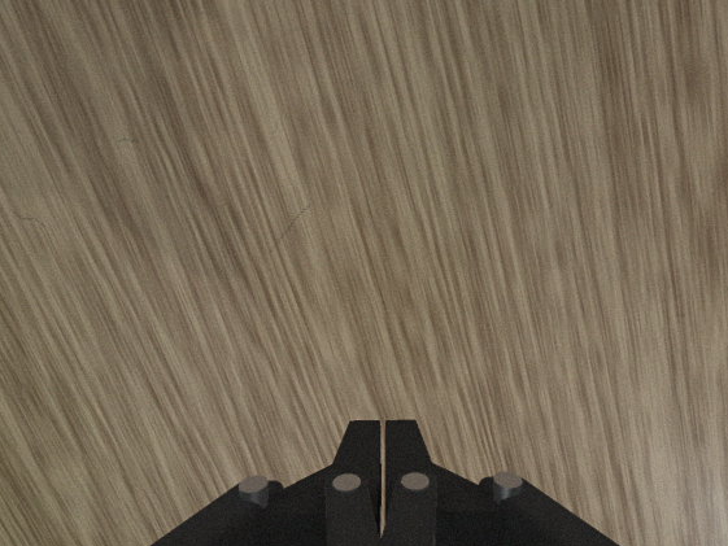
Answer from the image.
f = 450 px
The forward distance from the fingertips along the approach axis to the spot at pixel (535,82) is 43 mm.
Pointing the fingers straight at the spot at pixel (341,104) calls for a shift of 11 mm to the left and 81 mm up.
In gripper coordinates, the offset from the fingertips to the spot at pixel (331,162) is 14 mm to the left, 66 mm up and 43 mm forward.
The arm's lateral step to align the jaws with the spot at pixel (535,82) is 42 mm to the right.
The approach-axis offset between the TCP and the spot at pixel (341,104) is 42 mm.
